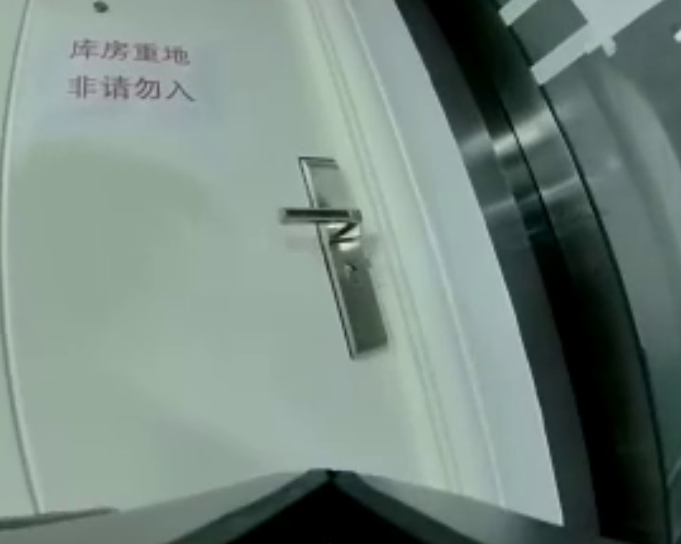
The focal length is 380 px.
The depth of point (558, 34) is 68.4cm.
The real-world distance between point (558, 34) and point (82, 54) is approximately 90.1cm.
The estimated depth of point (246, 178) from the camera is 55.5cm.
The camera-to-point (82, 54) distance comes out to 47.0cm.
